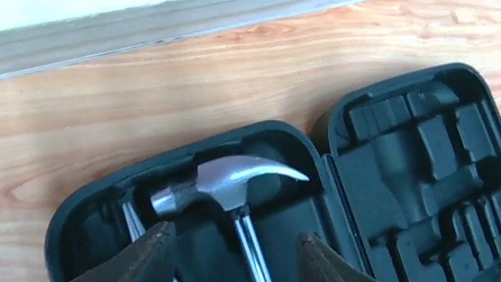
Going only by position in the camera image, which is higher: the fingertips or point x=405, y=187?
point x=405, y=187
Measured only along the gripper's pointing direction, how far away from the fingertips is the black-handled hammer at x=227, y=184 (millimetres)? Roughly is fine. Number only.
48
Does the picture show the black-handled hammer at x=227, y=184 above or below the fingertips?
above
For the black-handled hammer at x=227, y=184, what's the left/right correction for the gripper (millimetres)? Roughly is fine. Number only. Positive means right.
-4
